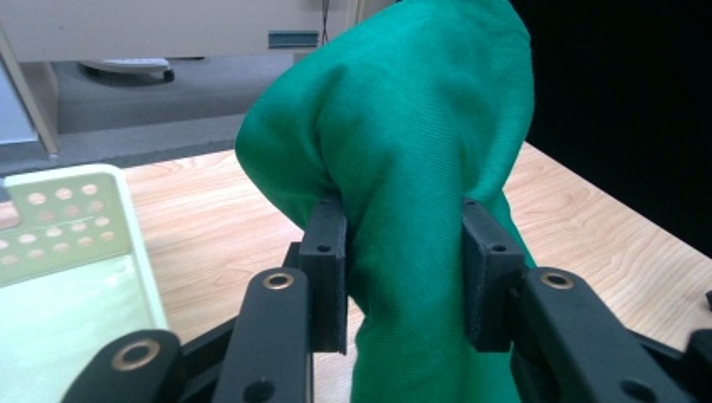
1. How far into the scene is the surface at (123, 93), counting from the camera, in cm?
161.5 cm
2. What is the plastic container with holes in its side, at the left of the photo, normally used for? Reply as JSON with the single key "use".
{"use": "holding and storing small items"}
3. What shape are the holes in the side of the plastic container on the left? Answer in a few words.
Small and round.
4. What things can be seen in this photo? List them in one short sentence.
There is a green cloth held in a dark gripper, a pale green basket, a wooden tabletop, and part of a chair base on the floor behind.
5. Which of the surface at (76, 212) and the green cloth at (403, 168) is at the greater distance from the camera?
the surface at (76, 212)
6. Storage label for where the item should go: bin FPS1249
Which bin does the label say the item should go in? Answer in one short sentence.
The item should go in bin FPS1249.
